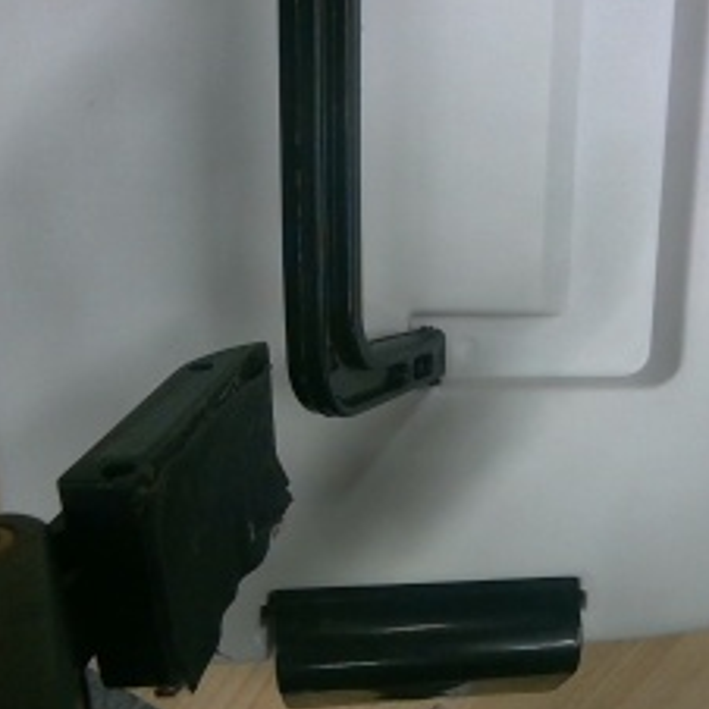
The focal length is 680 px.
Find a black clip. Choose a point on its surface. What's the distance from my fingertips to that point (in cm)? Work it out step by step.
Where the fingertips would meet: pixel (516, 412), depth ≈ 11.4 cm
Black clip: pixel (421, 638), depth ≈ 14.8 cm
Forward = object depth − fingertip depth = 14.8 − 11.4 = 3.4 cm
Right of the fingertips ≈ -1.8 cm
Down from the fingertips ≈ 5.1 cm
Distance = √(forward² + right² + down²) = √(3.4² + (-1.8)² + 5.1²) = 6.4 cm
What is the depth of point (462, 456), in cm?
14.9
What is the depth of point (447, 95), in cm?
13.7
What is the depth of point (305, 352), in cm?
9.8
